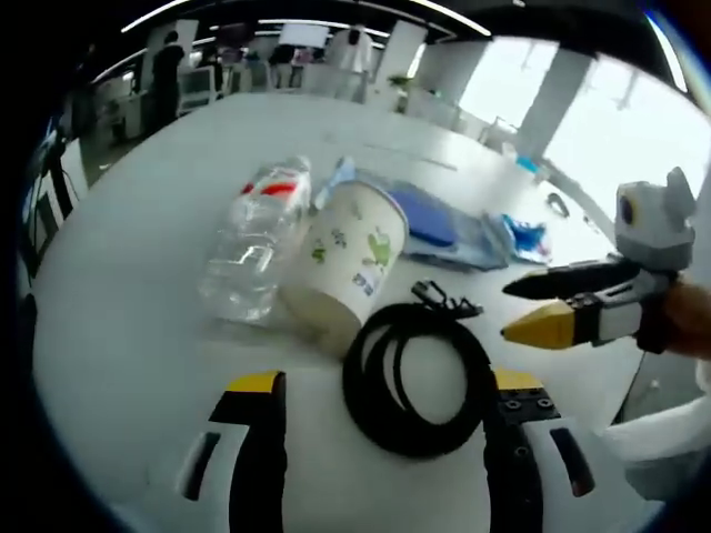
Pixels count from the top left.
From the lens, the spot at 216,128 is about 0.333 m away.
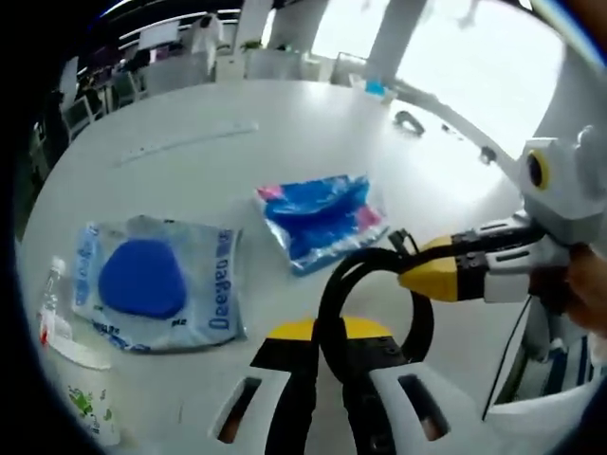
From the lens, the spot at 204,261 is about 0.152 m away.
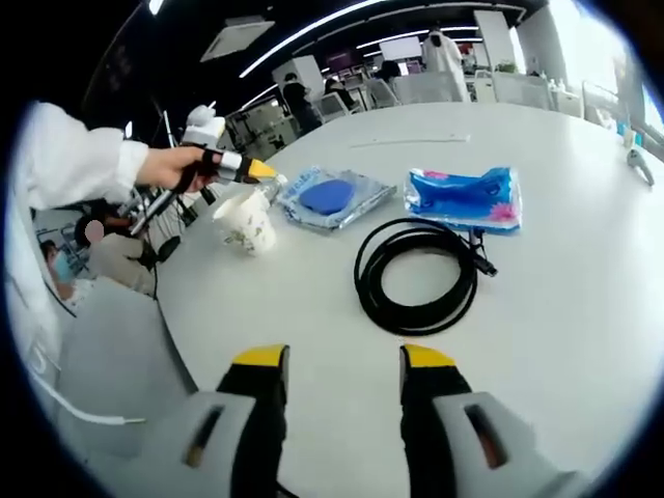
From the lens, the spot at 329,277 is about 0.222 m away.
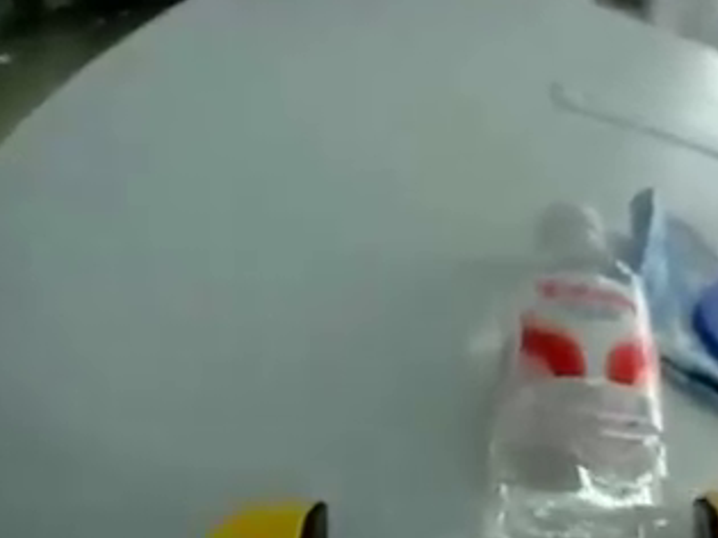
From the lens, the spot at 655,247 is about 0.220 m away.
